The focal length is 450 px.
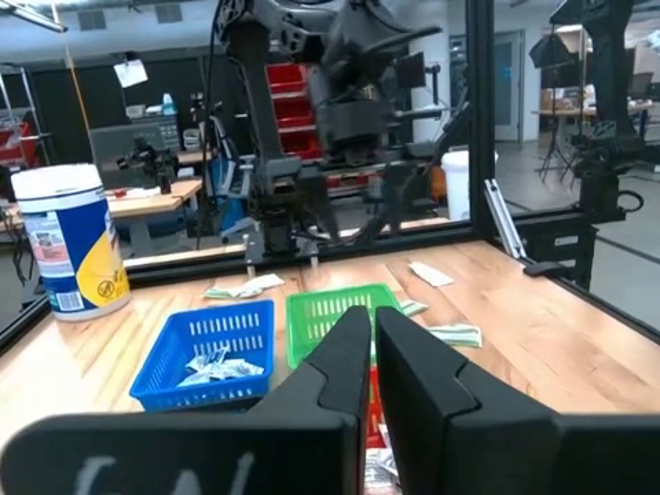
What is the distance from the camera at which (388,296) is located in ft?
1.51

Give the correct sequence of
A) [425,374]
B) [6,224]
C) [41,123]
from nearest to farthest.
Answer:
[425,374], [6,224], [41,123]

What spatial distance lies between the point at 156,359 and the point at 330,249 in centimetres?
38.9

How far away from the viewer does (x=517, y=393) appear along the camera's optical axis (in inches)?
2.51

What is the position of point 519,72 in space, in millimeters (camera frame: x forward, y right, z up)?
(3728, 1592, 1476)

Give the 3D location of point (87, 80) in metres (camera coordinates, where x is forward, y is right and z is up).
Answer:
(3.299, -1.798, 1.237)

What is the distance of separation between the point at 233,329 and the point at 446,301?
0.863 feet

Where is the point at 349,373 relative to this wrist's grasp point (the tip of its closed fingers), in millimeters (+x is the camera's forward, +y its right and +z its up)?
(-39, -8, 0)

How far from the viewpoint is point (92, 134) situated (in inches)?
84.86

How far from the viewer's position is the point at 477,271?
642 millimetres

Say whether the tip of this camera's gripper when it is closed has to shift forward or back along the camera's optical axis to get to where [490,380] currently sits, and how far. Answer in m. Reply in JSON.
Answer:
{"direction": "back", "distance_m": 0.041}

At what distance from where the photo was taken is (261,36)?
67.3 centimetres

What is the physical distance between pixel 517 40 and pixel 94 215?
13.203ft

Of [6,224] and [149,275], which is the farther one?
[6,224]

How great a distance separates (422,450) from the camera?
7.0cm

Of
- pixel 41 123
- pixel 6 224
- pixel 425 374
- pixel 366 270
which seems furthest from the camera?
pixel 41 123

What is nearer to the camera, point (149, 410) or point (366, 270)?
point (149, 410)

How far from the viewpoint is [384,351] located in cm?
9.3

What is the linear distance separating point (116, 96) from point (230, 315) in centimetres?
346.1

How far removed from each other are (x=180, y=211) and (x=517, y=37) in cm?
321.8

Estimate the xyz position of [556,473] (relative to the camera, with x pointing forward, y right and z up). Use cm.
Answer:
(3.6, 1.9, -1.9)

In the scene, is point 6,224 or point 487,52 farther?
point 6,224

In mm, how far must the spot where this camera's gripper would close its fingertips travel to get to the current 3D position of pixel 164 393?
278

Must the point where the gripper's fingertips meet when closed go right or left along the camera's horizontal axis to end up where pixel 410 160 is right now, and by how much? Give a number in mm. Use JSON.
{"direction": "right", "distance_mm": 75}

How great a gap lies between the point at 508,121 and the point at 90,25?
347.8 cm

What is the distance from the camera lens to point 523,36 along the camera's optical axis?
369.3cm

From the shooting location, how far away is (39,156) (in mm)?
3175
